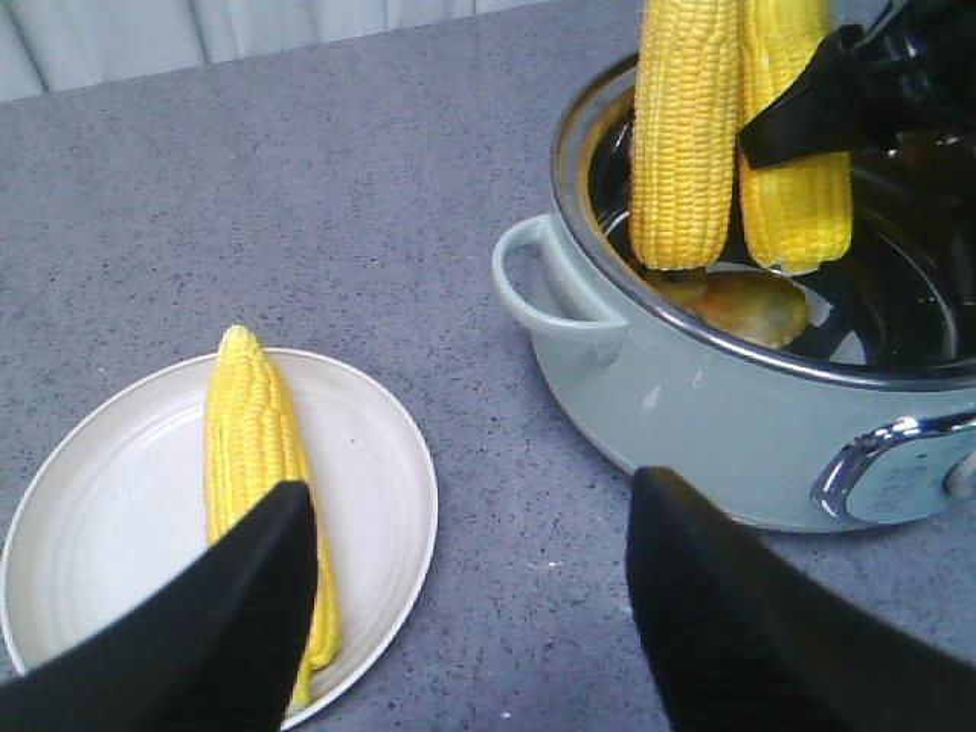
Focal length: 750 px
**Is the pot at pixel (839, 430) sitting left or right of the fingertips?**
Right.

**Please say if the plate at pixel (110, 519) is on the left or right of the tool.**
Left.

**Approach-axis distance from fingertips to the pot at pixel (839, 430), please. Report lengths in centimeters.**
Around 14.8 cm.

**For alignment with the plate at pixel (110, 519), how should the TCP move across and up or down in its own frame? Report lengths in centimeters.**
17.6 cm left, 15.3 cm down.

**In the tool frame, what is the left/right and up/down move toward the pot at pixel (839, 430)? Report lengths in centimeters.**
14.0 cm right, 6.8 cm down.

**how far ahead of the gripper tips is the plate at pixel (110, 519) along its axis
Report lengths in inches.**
Around 8.5 in.

